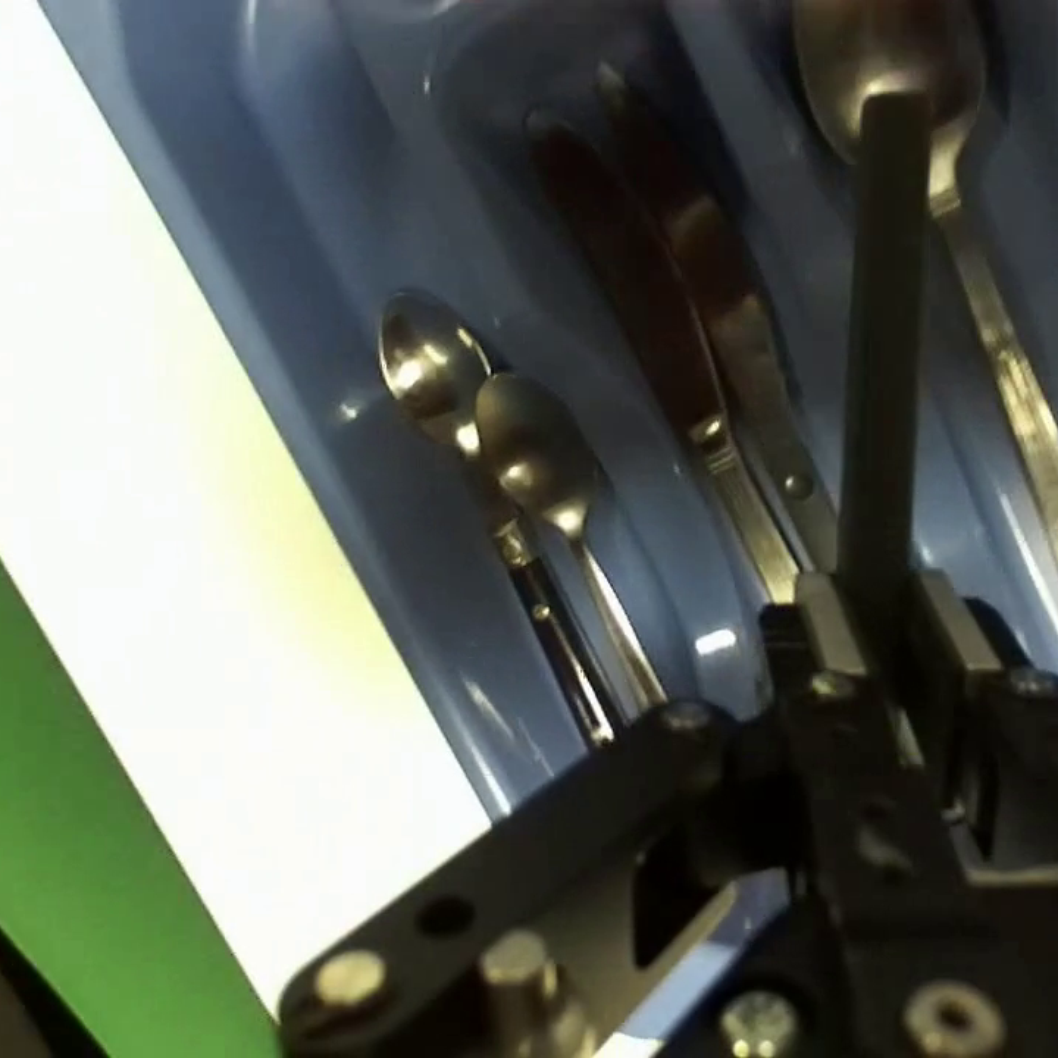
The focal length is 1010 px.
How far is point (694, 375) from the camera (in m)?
0.271
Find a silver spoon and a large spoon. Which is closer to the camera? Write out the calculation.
Silver spoon: pixel (883, 351), depth ≈ 16.5 cm
Large spoon: pixel (1004, 351), depth ≈ 25.3 cm
Comparison: 16.5 < 25.3
Closer: silver spoon
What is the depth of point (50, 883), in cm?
35.1
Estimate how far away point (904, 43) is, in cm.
22.4
